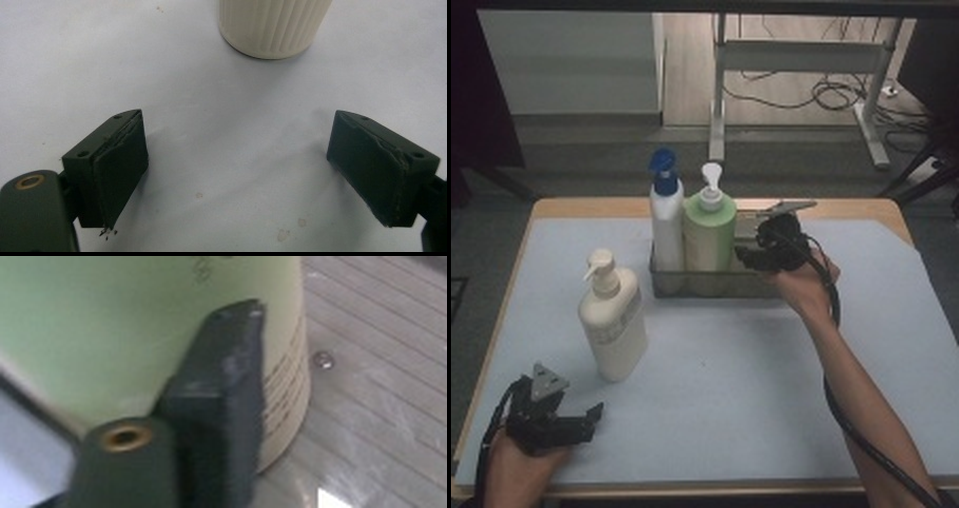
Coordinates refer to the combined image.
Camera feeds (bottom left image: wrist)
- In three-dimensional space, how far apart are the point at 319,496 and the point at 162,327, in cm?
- approx. 11.8 cm
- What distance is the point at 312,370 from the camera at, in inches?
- approx. 8.0 in
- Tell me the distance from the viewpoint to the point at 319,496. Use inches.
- approx. 7.3 in
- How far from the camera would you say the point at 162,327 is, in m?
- approx. 0.084 m
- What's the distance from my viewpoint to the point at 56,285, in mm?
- approx. 84 mm
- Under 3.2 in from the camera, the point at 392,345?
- no
